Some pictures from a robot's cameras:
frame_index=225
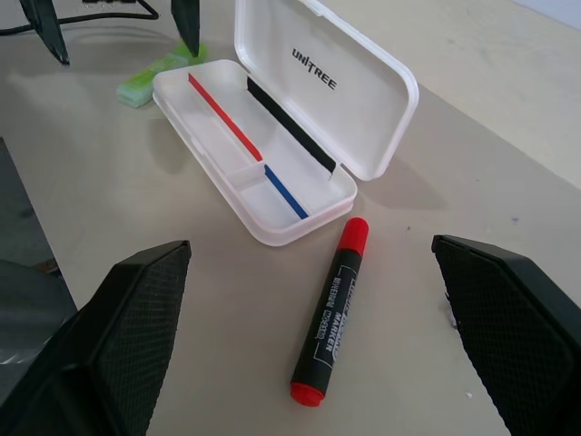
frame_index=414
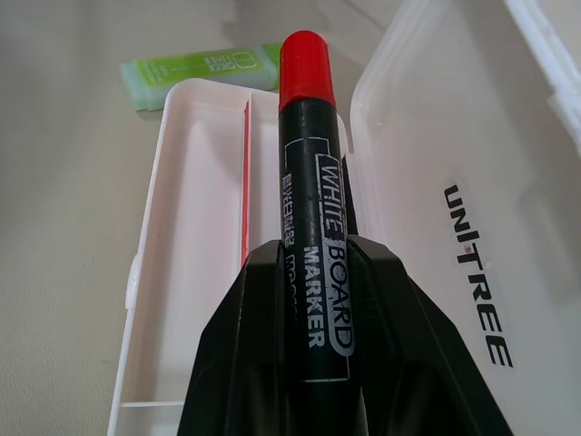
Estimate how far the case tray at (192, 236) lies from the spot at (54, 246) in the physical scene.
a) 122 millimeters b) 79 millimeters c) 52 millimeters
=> c
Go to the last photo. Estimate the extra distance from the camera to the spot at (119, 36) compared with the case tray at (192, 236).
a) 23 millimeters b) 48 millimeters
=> b
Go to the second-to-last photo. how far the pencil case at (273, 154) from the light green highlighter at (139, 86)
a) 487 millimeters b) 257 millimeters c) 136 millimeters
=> c
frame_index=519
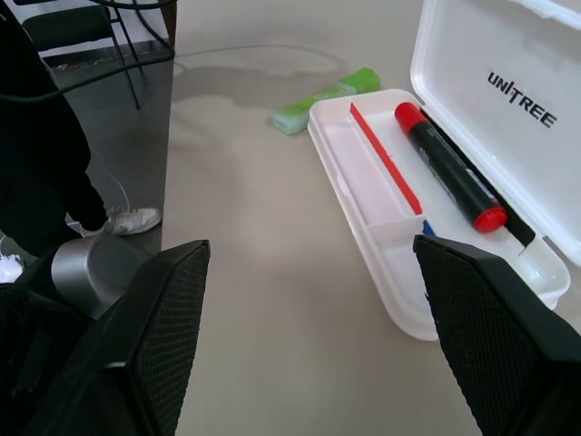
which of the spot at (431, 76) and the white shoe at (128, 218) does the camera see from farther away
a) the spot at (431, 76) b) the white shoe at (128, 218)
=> b
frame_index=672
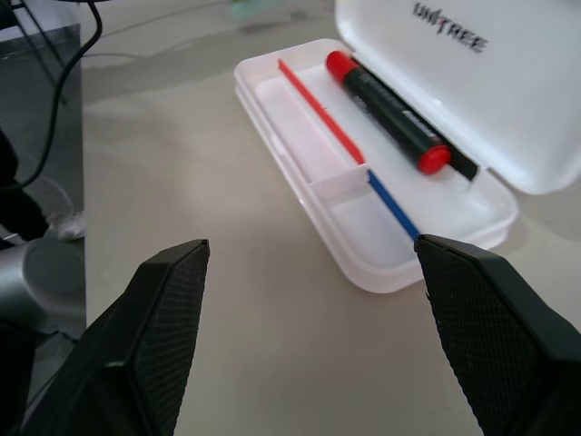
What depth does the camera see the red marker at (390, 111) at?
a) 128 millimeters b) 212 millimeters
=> b
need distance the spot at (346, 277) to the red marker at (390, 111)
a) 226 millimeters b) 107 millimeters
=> b
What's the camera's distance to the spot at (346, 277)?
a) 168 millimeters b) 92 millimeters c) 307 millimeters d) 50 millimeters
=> a
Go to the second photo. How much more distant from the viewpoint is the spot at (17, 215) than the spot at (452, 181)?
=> 24 millimeters
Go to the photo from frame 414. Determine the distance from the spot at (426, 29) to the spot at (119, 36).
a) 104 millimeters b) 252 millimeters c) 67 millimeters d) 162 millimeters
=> d
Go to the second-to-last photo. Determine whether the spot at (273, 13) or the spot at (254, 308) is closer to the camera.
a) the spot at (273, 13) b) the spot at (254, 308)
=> b
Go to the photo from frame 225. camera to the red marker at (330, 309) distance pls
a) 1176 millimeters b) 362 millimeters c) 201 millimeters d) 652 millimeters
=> c
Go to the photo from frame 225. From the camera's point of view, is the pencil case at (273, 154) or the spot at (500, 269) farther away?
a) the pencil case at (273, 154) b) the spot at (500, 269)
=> a
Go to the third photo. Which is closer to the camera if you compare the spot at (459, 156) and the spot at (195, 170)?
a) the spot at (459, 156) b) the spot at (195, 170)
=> a
